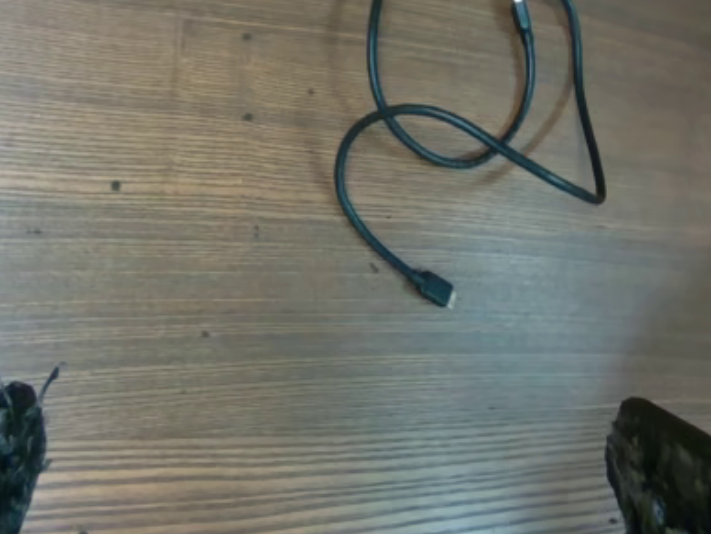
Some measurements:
How much farther forward along the approach axis is the small plug seen at x=437, y=290 than the fingertips, in inches? Round it.
9

Left or right of the gripper: the small plug seen at x=437, y=290?
right

